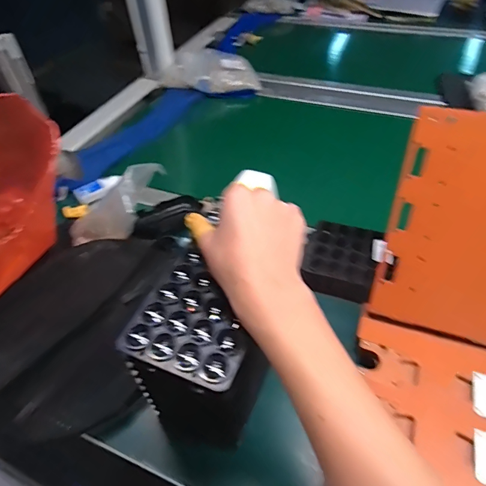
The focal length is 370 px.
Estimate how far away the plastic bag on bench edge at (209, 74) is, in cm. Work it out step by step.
Endpoints: (162, 72), (261, 88)
True size: about 25.7 cm
Size in the image = sqrt((261 - 162)^2 + (88 - 72)^2) = 100 px
Depth = focal length * true size / size in the image = 370 * 25.7 / 100 = 95.1 cm
